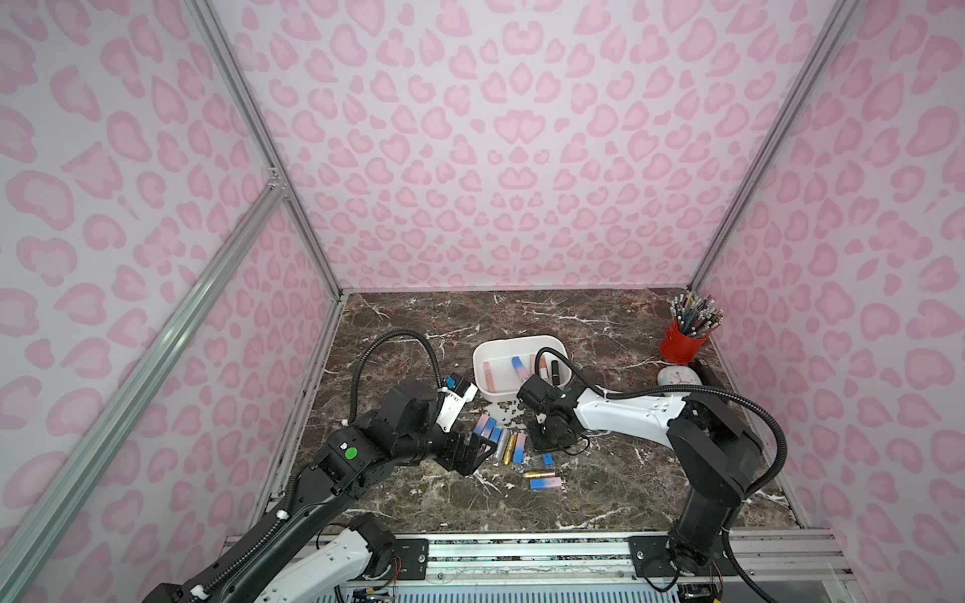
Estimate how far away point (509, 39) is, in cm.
77.0
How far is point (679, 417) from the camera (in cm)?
50.3
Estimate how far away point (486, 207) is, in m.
1.06
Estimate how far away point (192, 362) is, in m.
0.72
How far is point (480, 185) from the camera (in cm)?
100.6
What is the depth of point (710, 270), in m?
1.19
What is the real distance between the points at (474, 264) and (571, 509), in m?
0.74
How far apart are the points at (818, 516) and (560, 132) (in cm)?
103.4
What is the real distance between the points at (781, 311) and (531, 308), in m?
0.65
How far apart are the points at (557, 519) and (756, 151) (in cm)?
99.3
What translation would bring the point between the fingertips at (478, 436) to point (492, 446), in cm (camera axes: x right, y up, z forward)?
2.7, -0.4, -4.4
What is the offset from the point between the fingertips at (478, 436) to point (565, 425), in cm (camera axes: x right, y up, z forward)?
15.4, 3.3, -4.3
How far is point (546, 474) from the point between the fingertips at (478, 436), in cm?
24.2
